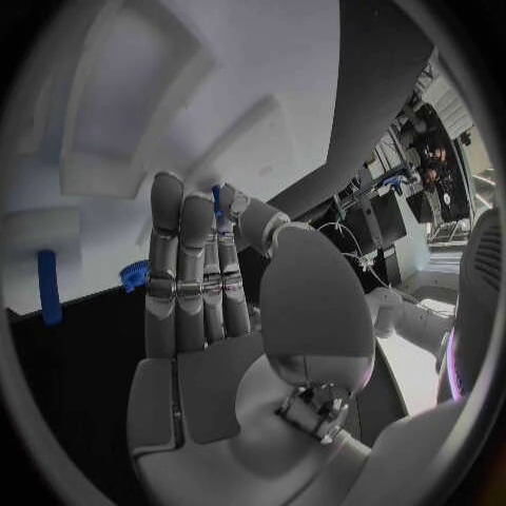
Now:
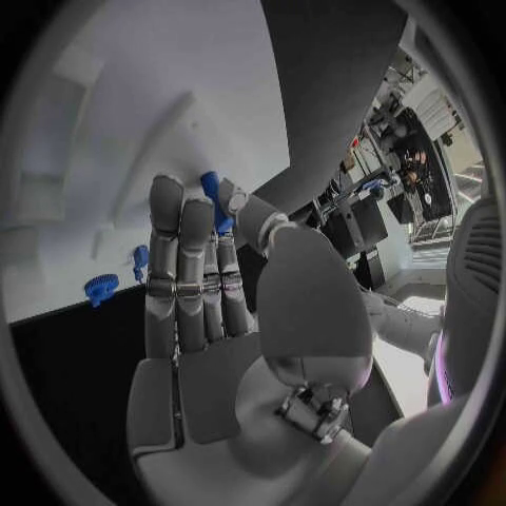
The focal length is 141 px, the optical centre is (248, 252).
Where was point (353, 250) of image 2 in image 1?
[371, 247]
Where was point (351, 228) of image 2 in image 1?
[370, 224]
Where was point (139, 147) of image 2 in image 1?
[214, 137]
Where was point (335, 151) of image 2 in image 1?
[363, 150]
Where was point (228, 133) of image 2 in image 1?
[287, 135]
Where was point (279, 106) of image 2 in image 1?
[330, 115]
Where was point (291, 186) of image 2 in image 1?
[320, 181]
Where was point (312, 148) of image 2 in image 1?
[345, 148]
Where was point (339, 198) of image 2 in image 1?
[359, 193]
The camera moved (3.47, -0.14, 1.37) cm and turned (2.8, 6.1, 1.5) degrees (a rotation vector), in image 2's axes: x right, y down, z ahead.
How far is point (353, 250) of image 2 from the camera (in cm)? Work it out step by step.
Match in image 1: (371, 247)
Lens distortion: too large to triangulate
Estimated depth ≈ 95.2 cm
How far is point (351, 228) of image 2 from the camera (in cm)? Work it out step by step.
Match in image 1: (370, 224)
Lens distortion: too large to triangulate
Estimated depth ≈ 89.0 cm
